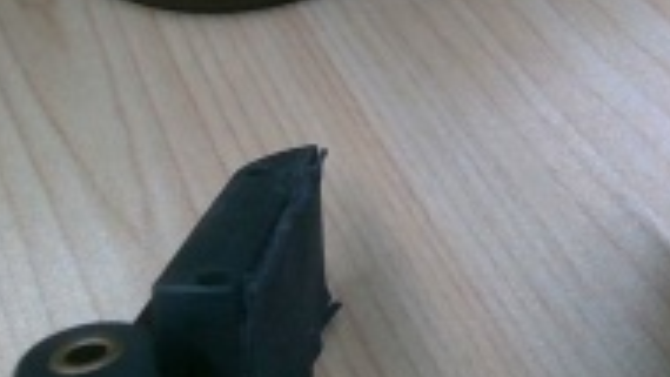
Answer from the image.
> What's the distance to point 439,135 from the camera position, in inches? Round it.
5 inches or so.
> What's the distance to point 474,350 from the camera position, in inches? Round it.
4 inches or so.
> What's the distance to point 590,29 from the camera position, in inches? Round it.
5 inches or so.
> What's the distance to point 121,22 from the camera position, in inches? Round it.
6 inches or so.
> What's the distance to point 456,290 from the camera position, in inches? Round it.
4 inches or so.
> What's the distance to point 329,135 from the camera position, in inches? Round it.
5 inches or so.
